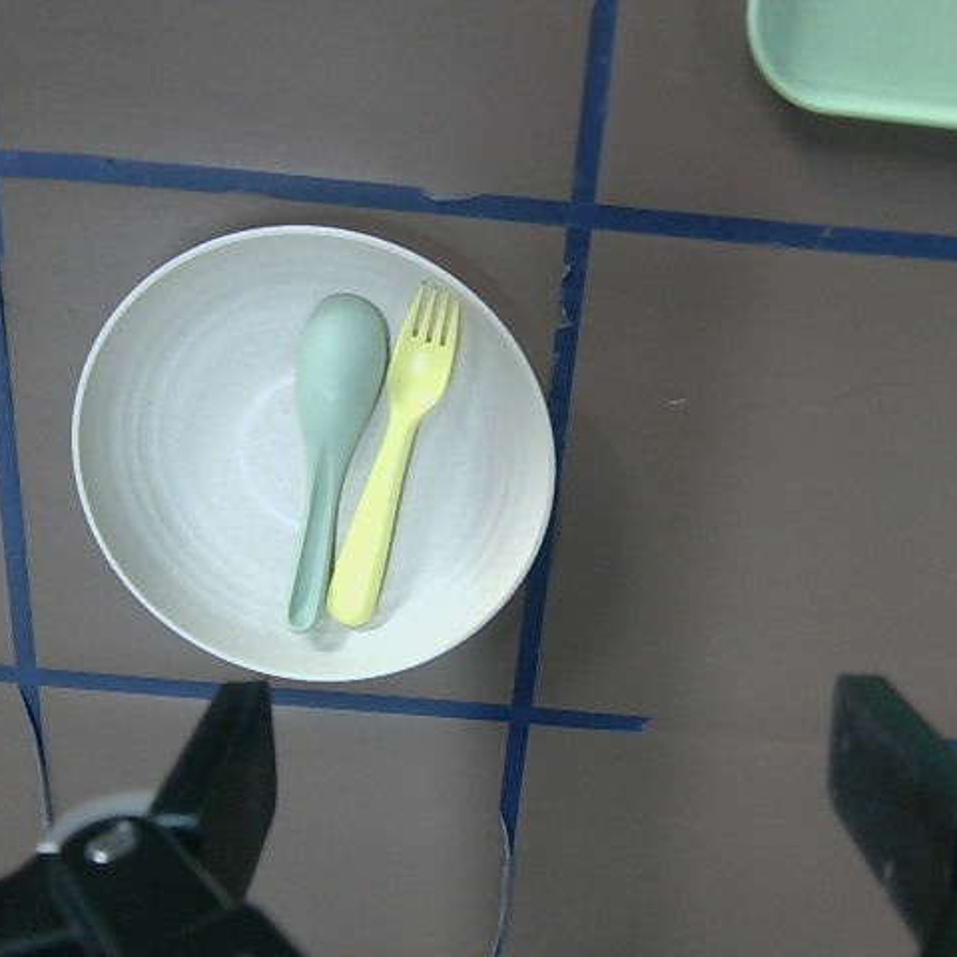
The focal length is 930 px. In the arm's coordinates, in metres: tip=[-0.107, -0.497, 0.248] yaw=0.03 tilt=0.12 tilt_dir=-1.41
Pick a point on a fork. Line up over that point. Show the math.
Fork: pixel (385, 479)
Going straight down, the gripper lands at: (512, 381)
Error right in the image ≈ -0.055 m
Error up in the image ≈ -0.041 m
Image right, in the arm's axes = (cos(yaw), sin(yaw)) = (cos(0.03), sin(0.03)) = (1.000, 0.030)
Image up, in the arm's axes = (-sin(yaw), cos(yaw)) = (-0.030, 1.000)
Move = error right × image right + error up × image up = -0.055 × (1.000, 0.030) + (-0.041) × (-0.030, 1.000) = (-0.054, -0.043) m
New position = tip + move = (-0.107, -0.497) + (-0.054, -0.043) = (-0.161, -0.540) m
Length of the move = √((-0.054)² + (-0.043)²) = 0.069 m
Already lined up (within 0.02 m)? 0.069 ≥ 0.02, so no
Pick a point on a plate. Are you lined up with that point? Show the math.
Plate: pixel (186, 397)
Going straight down, the gripper lands at: (512, 381)
Error right in the image ≈ -0.138 m
Error up in the image ≈ -0.005 m
Image right, in the arm's axes = (cos(yaw), sin(yaw)) = (cos(0.03), sin(0.03)) = (1.000, 0.030)
Image up, in the arm's axes = (-sin(yaw), cos(yaw)) = (-0.030, 1.000)
Move = error right × image right + error up × image up = -0.138 × (1.000, 0.030) + (-0.005) × (-0.030, 1.000) = (-0.138, -0.009) m
New position = tip + move = (-0.107, -0.497) + (-0.138, -0.009) = (-0.245, -0.506) m
Length of the move = √((-0.138)² + (-0.009)²) = 0.138 m
Lined up (within 0.02 m)? 0.138 ≥ 0.02, so no
